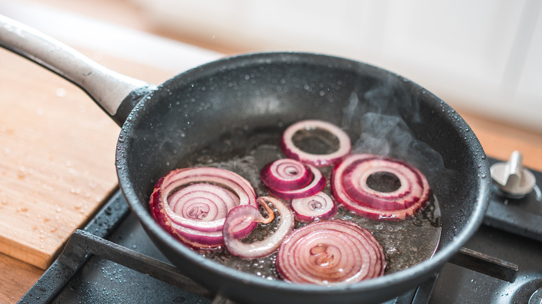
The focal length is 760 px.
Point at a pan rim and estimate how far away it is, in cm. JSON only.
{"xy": [285, 285], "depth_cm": 43.3}
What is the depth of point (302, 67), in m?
0.635
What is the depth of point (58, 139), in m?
0.640
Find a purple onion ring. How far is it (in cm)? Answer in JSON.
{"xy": [312, 157], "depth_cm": 61.0}
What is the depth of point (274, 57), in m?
0.623
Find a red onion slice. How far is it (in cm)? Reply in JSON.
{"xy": [201, 203], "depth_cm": 54.9}
